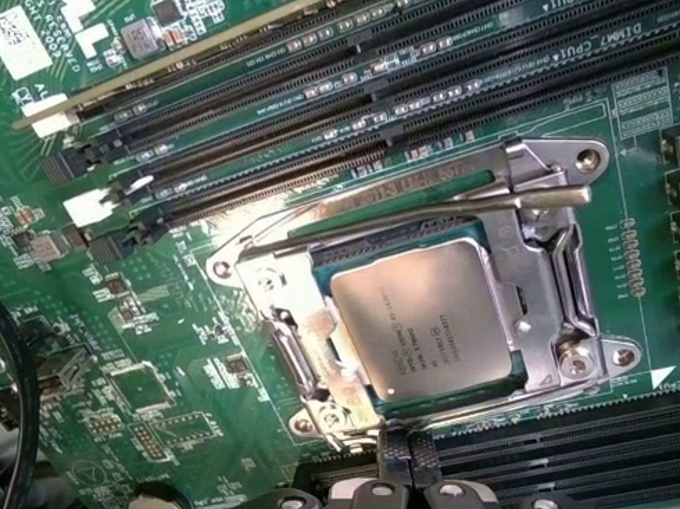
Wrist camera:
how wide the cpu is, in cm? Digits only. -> 3.9
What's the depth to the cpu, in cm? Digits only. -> 13.8
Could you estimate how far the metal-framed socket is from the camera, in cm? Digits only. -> 13.2
